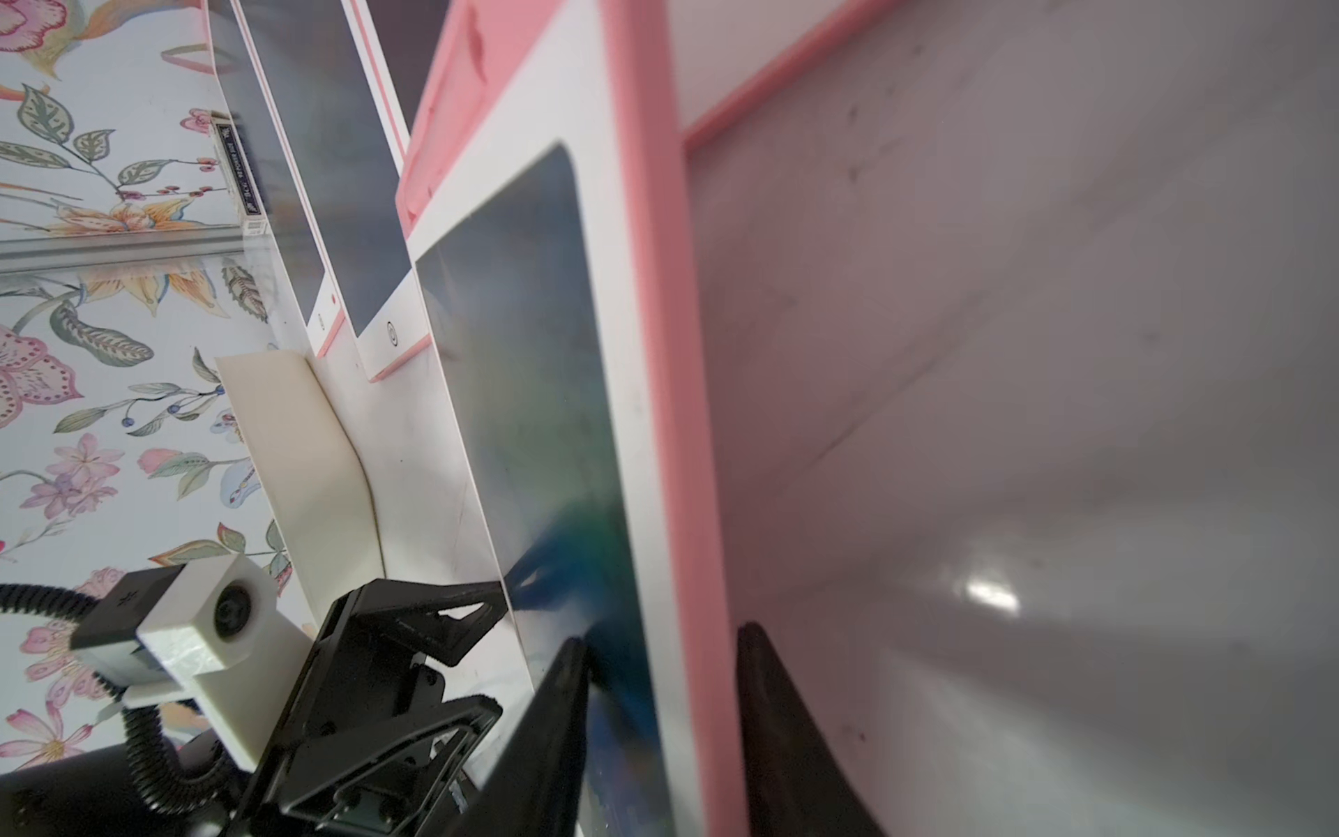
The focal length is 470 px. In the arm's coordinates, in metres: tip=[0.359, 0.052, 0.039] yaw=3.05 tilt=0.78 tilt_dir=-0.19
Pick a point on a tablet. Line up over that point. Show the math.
Tablet: pixel (541, 199)
Where the gripper would land: (657, 669)
Offset right in the image ≈ -0.018 m
Offset up in the image ≈ 0.083 m
Image right, in the arm's axes = (cos(yaw), sin(yaw)) = (cos(3.05), sin(3.05)) = (-0.996, 0.091)
Image up, in the arm's axes = (-sin(yaw), cos(yaw)) = (-0.091, -0.996)
Move = offset right · image right + offset up · image up = -0.018 · (-0.996, 0.091) + 0.083 · (-0.091, -0.996) = (0.010, -0.084) m
Goal = tip + move = (0.359, 0.052) + (0.010, -0.084) = (0.369, -0.032) m
Length of the move = √(0.010² + (-0.084)²) = 0.085 m
Already lined up (within 0.02 m)? 0.085 ≥ 0.02, so no
